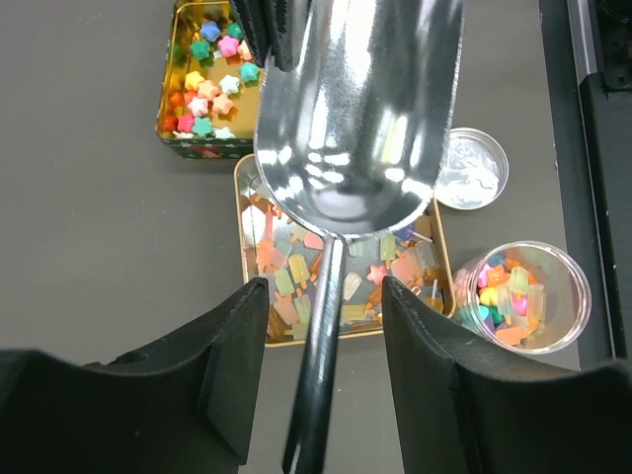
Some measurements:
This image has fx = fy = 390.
Q: Moving forward 10 mm along where it's aimed, does the hand stay short of the shiny silver metal scoop? Answer yes or no.
A: Yes
Q: How far do I shift left or right to line up with the shiny silver metal scoop?
A: Right: 10 mm
